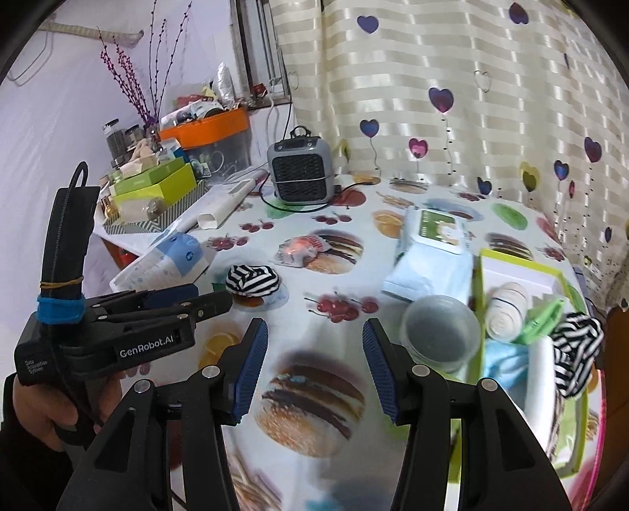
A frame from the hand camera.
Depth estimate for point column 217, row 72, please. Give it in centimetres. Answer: Looks like 55.1 centimetres.
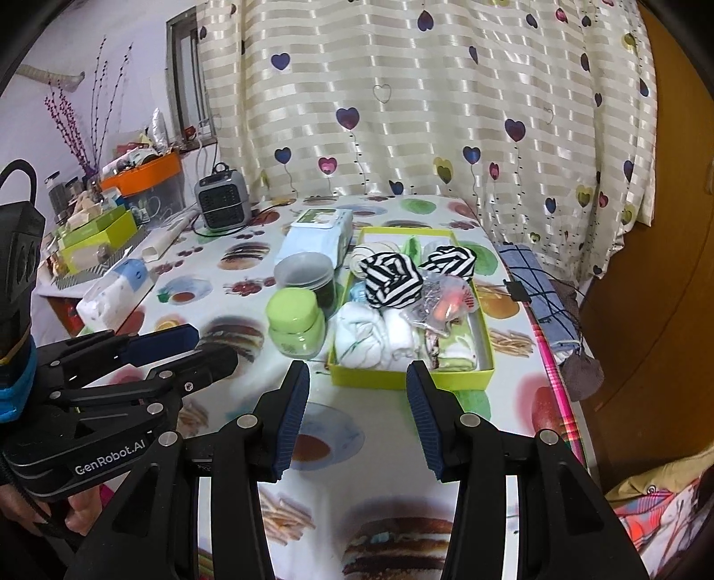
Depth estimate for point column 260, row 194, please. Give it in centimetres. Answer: Looks like 73.8 centimetres.
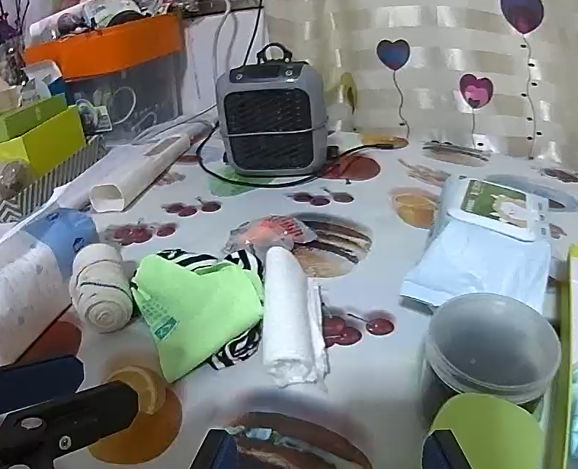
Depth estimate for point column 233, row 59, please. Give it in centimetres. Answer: Looks like 76.6 centimetres.
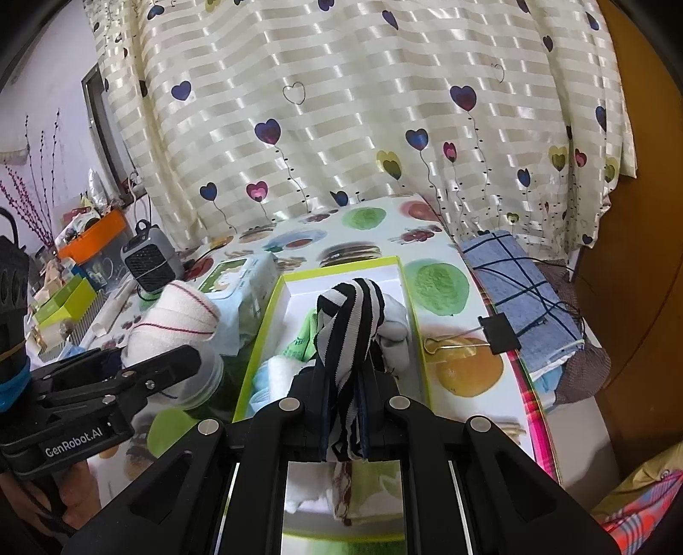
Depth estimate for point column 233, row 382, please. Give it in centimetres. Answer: Looks like 22.0 centimetres.
